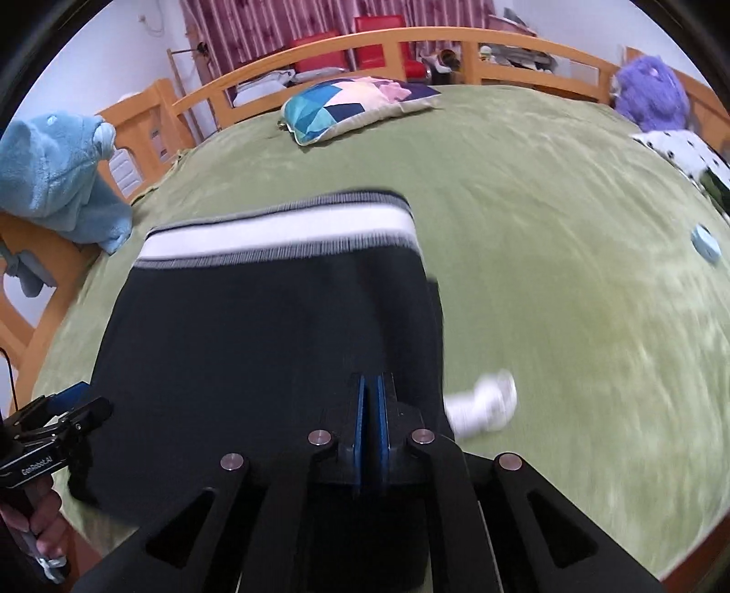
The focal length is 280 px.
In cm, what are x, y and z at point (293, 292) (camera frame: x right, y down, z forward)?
(-4.7, -1.1, 16.6)

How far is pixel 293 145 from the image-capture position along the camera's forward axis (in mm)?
524

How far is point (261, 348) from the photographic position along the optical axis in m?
0.151

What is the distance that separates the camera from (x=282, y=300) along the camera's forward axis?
6.48 inches

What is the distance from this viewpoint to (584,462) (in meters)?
0.117

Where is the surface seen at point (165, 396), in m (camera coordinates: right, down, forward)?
(-0.134, 0.056, 0.142)

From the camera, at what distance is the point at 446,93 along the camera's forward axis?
642 millimetres

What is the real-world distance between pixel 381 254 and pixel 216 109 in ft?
3.589

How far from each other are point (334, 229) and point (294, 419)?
0.123 metres

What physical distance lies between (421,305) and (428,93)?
0.625m

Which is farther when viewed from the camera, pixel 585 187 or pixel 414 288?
pixel 585 187

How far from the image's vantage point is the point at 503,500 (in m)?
0.054

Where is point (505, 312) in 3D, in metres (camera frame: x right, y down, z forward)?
(0.101, 0.001, 0.195)

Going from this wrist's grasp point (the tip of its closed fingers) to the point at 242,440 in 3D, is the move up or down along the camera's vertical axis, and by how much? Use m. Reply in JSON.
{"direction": "down", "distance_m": 0.032}

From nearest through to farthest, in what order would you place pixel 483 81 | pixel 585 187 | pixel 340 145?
pixel 585 187
pixel 340 145
pixel 483 81

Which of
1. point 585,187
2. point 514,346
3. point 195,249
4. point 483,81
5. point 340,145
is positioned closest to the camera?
point 514,346

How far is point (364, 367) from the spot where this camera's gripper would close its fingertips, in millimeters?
13

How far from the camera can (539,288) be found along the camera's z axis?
20.2 cm

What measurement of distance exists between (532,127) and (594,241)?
41.1 centimetres

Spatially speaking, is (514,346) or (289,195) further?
(289,195)

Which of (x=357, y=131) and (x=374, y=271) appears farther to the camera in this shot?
(x=357, y=131)

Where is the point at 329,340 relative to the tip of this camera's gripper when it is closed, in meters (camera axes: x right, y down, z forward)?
(-0.023, -0.021, 0.018)

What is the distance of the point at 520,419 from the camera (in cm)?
14.6

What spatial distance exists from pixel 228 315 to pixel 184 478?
0.353 ft

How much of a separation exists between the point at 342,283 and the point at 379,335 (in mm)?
40

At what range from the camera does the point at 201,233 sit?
0.686ft

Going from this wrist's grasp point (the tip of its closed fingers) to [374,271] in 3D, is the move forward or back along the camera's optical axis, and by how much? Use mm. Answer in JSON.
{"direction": "forward", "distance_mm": 35}
